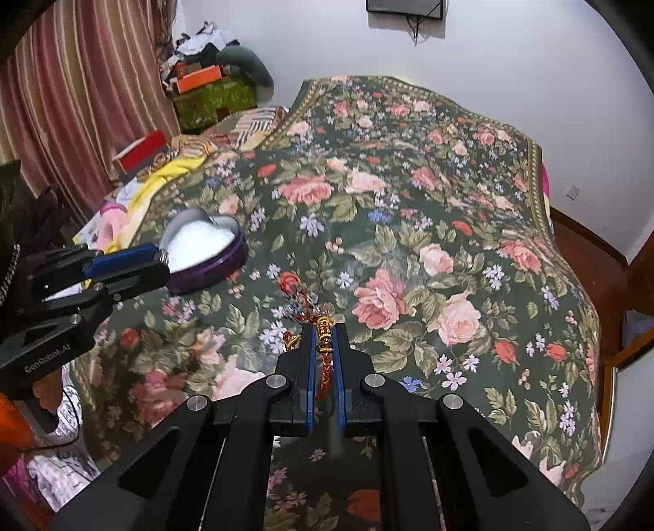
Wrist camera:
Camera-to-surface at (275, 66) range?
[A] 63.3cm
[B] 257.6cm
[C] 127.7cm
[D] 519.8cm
C
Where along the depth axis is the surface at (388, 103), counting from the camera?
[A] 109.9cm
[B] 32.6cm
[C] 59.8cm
C
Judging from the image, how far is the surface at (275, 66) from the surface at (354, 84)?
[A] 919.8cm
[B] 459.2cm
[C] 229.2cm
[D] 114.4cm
D
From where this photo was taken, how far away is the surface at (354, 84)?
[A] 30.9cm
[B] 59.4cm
B
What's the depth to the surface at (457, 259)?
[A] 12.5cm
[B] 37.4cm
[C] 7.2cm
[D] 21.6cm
D
